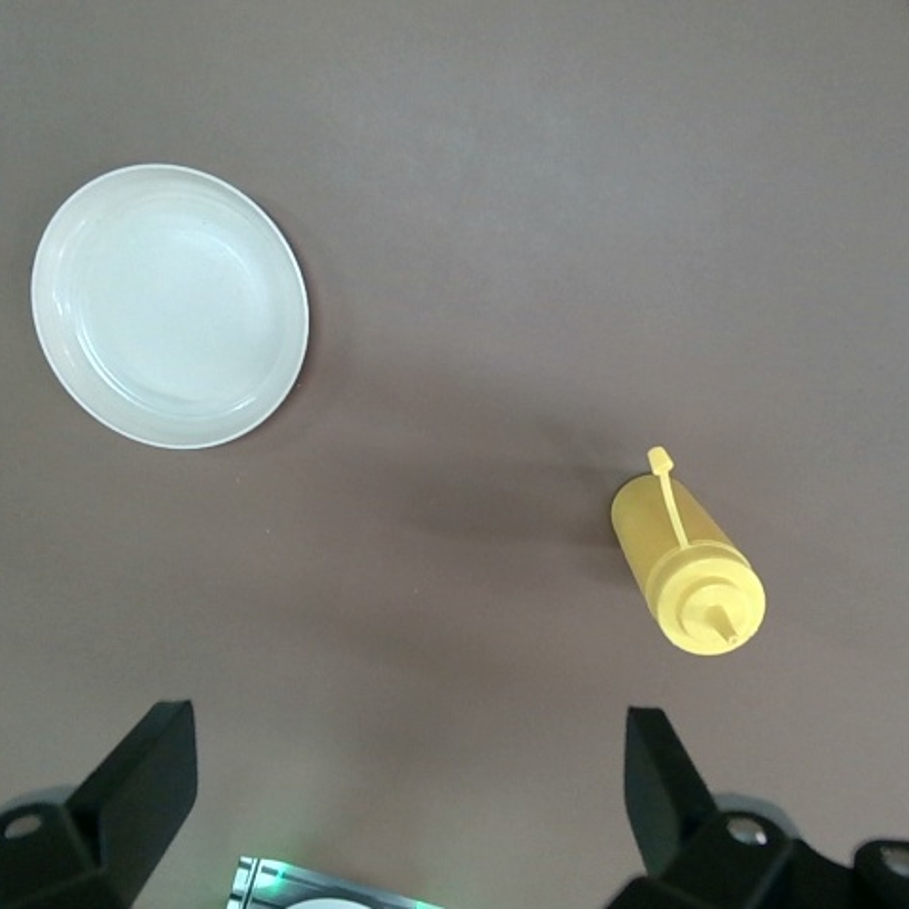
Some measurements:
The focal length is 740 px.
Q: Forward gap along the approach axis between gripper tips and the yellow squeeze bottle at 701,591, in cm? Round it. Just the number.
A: 23
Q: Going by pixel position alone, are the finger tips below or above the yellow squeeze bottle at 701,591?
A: below
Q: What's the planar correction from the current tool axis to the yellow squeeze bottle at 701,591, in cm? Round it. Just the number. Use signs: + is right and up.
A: [14, -4]
